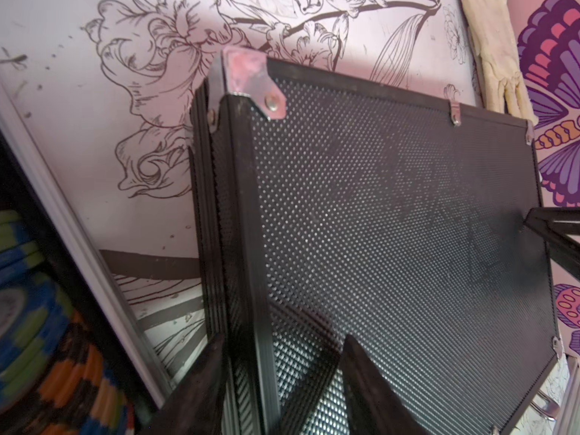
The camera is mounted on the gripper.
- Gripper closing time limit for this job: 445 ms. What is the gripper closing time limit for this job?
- The gripper closing time limit is 445 ms.
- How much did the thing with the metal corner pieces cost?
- The photo can't tell me what it cost.
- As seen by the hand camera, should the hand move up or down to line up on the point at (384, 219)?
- Up
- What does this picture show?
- A black, textured rectangular object with metal corner pieces lies on a surface printed with flower line drawings, with dark gripper fingers at the bottom edge and colorful items around it.
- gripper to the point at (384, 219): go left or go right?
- Right
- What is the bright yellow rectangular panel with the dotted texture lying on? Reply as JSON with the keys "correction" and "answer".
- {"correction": "The dotted rectangular panel is black, not bright yellow.", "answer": "It is lying on a pale surface with flower line drawings."}
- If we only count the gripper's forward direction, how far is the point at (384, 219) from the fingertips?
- 1.6 inches
